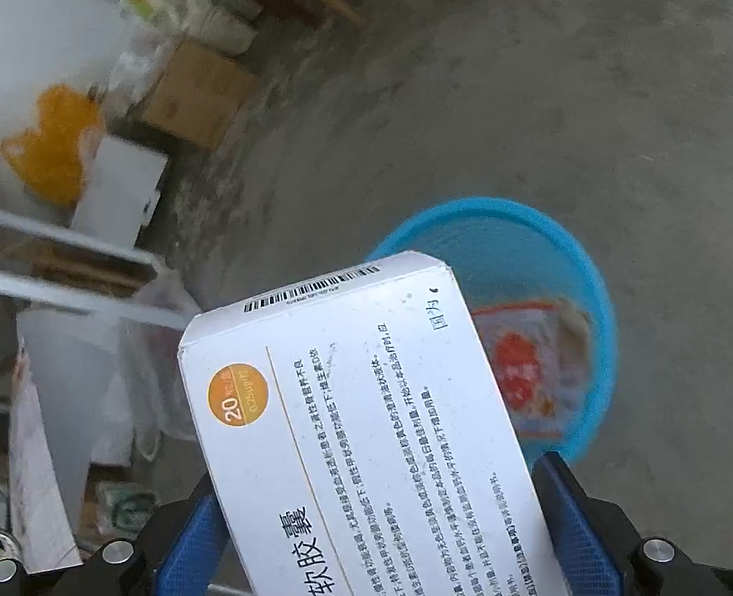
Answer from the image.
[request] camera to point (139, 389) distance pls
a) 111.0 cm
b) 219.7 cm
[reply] a)
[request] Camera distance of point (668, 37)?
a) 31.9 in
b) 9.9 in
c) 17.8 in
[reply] c)
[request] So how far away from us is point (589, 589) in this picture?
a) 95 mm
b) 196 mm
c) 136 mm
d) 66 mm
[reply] d)
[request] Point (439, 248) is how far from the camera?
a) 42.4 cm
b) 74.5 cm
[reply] a)
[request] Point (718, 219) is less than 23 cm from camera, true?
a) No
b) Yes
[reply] a)
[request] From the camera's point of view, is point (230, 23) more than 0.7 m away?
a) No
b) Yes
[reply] b)
